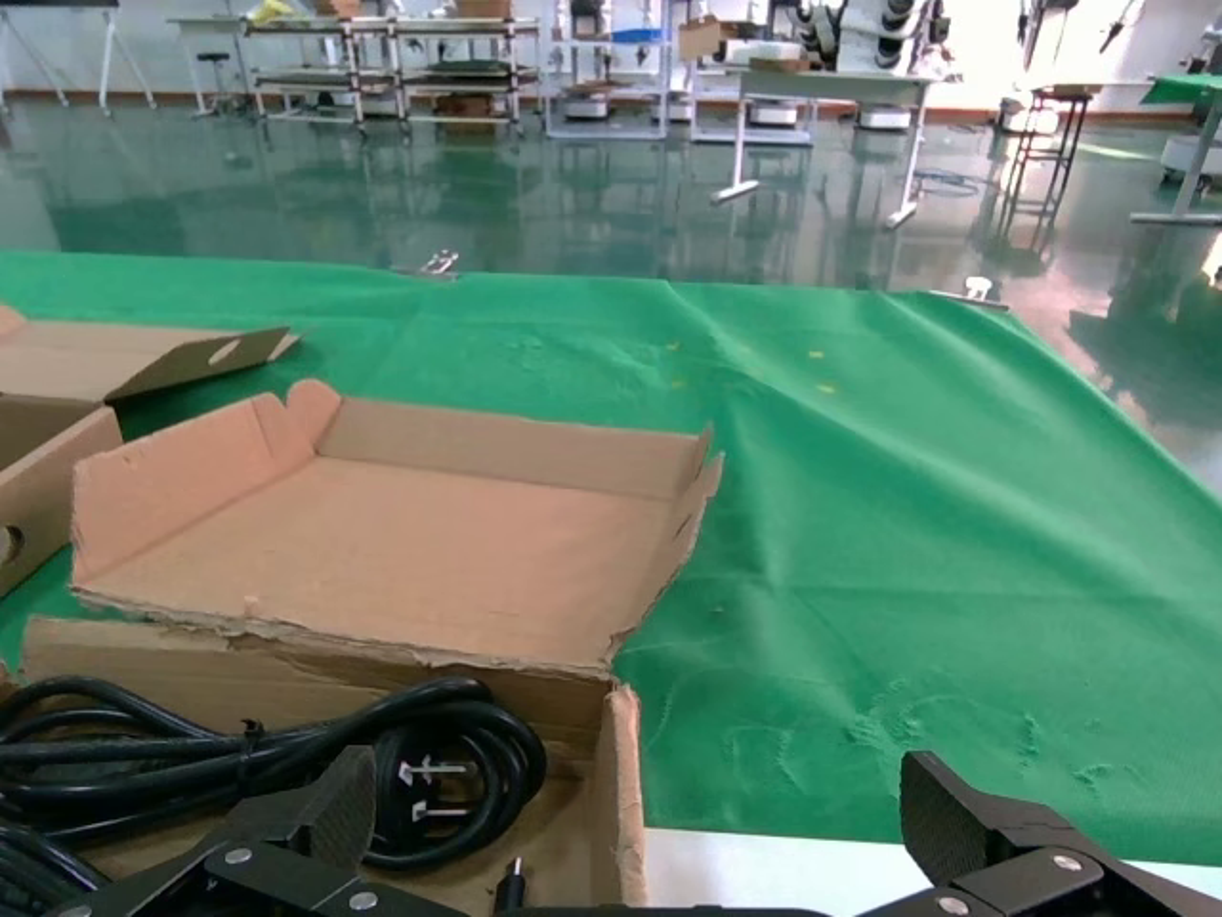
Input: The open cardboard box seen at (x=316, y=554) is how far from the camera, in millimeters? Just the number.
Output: 339
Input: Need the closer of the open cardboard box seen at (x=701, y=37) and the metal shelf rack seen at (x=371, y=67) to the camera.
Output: open cardboard box
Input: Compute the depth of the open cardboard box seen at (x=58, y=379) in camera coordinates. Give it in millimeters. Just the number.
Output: 501
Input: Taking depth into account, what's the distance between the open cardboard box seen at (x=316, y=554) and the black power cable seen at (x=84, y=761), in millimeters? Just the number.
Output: 116
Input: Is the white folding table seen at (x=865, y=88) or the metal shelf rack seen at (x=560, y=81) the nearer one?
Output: white folding table
